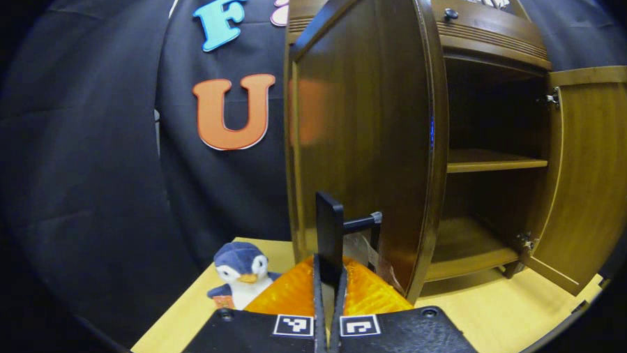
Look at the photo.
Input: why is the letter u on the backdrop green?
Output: it's orange, not green
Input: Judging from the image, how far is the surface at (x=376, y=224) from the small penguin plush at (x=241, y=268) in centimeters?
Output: 28.6 centimeters.
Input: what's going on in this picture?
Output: a gripper with orange fingers is at the handle of a wooden cabinet's open door, with a penguin plush nearby and colorful letters on a dark curtain behind.
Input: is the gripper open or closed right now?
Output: it looks closed
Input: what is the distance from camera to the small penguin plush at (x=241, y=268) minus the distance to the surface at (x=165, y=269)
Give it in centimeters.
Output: -30.7 centimeters.
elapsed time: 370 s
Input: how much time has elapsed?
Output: 370 seconds have elapsed.
